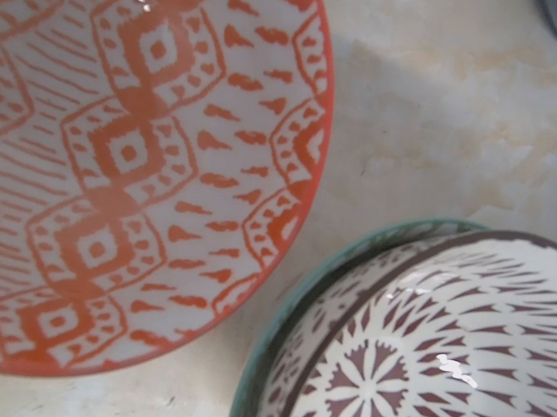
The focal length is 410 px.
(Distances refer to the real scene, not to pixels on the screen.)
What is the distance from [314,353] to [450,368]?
84mm

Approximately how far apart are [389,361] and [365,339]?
1.3cm

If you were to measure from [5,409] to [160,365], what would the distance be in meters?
0.050

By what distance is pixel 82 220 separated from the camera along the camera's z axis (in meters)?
0.116

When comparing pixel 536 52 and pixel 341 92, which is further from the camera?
pixel 536 52

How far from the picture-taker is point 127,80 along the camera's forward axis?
12.5 centimetres

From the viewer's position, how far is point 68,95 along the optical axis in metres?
0.120

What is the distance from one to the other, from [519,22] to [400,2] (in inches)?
2.37

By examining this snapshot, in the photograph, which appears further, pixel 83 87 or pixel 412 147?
pixel 412 147

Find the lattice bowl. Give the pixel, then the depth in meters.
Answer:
(439, 413), 0.146 meters

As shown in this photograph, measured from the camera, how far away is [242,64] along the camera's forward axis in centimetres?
11.7

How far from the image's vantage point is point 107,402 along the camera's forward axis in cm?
13.2

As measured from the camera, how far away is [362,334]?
5.50 inches

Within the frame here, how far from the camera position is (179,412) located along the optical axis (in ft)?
0.465

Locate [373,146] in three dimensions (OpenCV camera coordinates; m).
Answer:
(0.037, -0.022, 0.167)

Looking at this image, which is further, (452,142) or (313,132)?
(452,142)

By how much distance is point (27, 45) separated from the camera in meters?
0.114

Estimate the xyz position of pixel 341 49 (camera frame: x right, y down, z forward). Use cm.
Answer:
(2.3, -5.5, 16.0)
